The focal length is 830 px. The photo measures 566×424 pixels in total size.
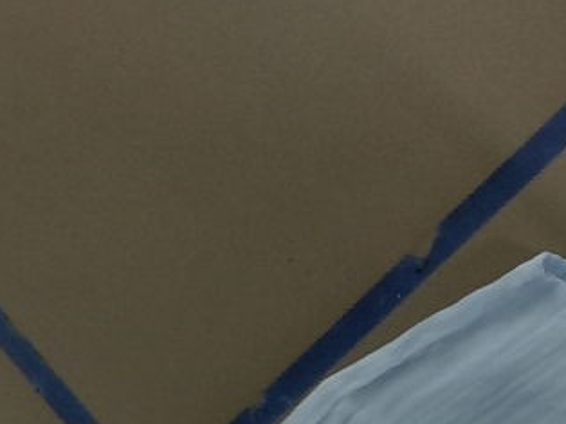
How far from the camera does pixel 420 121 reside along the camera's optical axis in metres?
0.259

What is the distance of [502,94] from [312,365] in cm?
10.4

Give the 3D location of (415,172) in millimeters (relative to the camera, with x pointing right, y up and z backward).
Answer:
(41, 12, -259)

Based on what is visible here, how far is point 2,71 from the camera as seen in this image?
0.308 m

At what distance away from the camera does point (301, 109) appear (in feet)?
0.892

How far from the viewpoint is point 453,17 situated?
257mm

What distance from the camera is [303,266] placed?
0.882 feet

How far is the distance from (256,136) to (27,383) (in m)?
0.118

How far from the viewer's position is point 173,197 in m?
0.284

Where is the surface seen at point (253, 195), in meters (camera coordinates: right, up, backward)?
(-0.010, 0.005, -0.276)

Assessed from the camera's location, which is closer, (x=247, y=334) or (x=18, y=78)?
(x=247, y=334)

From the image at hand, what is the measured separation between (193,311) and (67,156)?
70 mm

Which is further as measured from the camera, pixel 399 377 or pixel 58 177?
pixel 58 177

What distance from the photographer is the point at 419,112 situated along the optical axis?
26.0cm

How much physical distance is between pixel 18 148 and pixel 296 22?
0.354 ft

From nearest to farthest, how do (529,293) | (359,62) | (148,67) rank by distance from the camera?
(529,293) → (359,62) → (148,67)

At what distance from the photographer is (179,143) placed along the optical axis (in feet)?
0.935

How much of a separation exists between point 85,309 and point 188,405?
4.9cm

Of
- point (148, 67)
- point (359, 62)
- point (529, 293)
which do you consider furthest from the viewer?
point (148, 67)

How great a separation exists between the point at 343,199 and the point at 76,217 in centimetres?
9.4

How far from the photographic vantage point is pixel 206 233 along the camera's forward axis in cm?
28.0

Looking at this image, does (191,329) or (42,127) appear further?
(42,127)

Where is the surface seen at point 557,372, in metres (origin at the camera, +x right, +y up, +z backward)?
(0.082, -0.048, -0.239)
